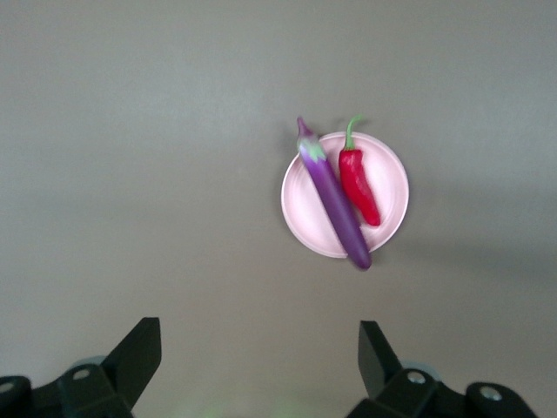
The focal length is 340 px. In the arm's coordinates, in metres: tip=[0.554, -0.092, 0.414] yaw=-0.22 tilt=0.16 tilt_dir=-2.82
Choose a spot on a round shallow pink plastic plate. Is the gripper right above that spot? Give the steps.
Round shallow pink plastic plate: at (305, 212)
Going straight down, the gripper lands at: (308, 208)
Error right in the picture ≈ -0.006 m
Error up in the picture ≈ -0.007 m
Picture right, in the arm's axes = (cos(yaw), sin(yaw)) = (cos(-0.22), sin(-0.22)) = (0.976, -0.218)
Picture up, in the arm's axes = (-sin(yaw), cos(yaw)) = (0.218, 0.976)
Move = error right × picture right + error up × picture up = -0.006 × (0.976, -0.218) + (-0.007) × (0.218, 0.976) = (-0.007, -0.006) m
New position = tip + move = (0.554, -0.092) + (-0.007, -0.006) = (0.547, -0.098) m
Length of the move = √((-0.007)² + (-0.006)²) = 0.009 m
Lined up (within 0.02 m)? 0.009 < 0.02, so yes
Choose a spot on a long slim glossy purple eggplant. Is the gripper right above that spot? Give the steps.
Long slim glossy purple eggplant: at (337, 206)
Going straight down, the gripper lands at: (308, 208)
Error right in the picture ≈ 0.046 m
Error up in the picture ≈ 0.010 m
Picture right, in the arm's axes = (cos(yaw), sin(yaw)) = (cos(-0.22), sin(-0.22)) = (0.976, -0.218)
Picture up, in the arm's axes = (-sin(yaw), cos(yaw)) = (0.218, 0.976)
Move = error right × picture right + error up × picture up = 0.046 × (0.976, -0.218) + 0.010 × (0.218, 0.976) = (0.047, 0.000) m
New position = tip + move = (0.554, -0.092) + (0.047, 0.000) = (0.601, -0.092) m
Length of the move = √(0.047² + 0.000²) = 0.047 m
Lined up (within 0.02 m)? 0.047 ≥ 0.02, so no
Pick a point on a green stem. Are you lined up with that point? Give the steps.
Green stem: at (349, 145)
Going straight down, the gripper lands at: (308, 208)
Error right in the picture ≈ 0.064 m
Error up in the picture ≈ 0.102 m
Picture right, in the arm's axes = (cos(yaw), sin(yaw)) = (cos(-0.22), sin(-0.22)) = (0.976, -0.218)
Picture up, in the arm's axes = (-sin(yaw), cos(yaw)) = (0.218, 0.976)
Move = error right × picture right + error up × picture up = 0.064 × (0.976, -0.218) + 0.102 × (0.218, 0.976) = (0.085, 0.086) m
New position = tip + move = (0.554, -0.092) + (0.085, 0.086) = (0.639, -0.006) m
Length of the move = √(0.085² + 0.086²) = 0.121 m
Lined up (within 0.02 m)? 0.121 ≥ 0.02, so no
